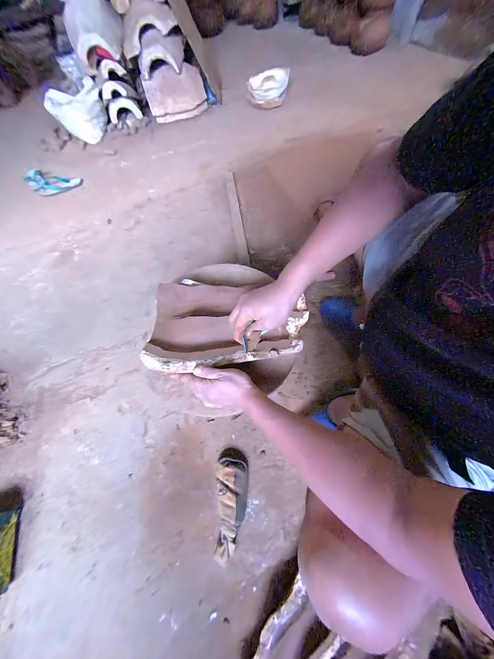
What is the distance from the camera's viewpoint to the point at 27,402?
79.6 cm

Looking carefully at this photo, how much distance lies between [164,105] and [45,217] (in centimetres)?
108.2

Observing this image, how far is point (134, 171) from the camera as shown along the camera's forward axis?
138.1 cm

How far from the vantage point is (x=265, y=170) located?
1298 millimetres

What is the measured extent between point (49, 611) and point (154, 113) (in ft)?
7.948

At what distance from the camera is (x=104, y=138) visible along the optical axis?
1.581 meters

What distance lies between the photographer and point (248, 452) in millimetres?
659

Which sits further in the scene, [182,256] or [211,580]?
[182,256]

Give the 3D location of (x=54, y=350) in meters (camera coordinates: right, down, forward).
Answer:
(-0.790, 0.088, 0.900)

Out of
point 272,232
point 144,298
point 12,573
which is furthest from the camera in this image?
point 272,232

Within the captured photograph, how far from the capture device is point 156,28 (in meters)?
1.271

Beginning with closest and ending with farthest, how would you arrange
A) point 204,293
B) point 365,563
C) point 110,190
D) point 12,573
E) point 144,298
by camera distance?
point 365,563 < point 204,293 < point 12,573 < point 144,298 < point 110,190

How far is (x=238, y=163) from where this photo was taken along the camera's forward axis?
130.9cm

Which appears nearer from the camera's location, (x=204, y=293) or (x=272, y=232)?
(x=204, y=293)

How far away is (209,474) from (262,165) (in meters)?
1.548

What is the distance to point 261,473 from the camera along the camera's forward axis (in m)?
0.634

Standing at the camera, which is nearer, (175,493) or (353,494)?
(353,494)

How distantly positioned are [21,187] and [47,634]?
2070 mm

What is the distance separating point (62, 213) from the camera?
1.286 meters

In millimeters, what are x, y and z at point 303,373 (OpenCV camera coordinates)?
(194, 150, 757)

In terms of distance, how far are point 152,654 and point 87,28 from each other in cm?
271.2

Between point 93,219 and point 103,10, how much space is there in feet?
3.714

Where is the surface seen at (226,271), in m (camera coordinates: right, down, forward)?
(-0.059, -0.167, 0.630)
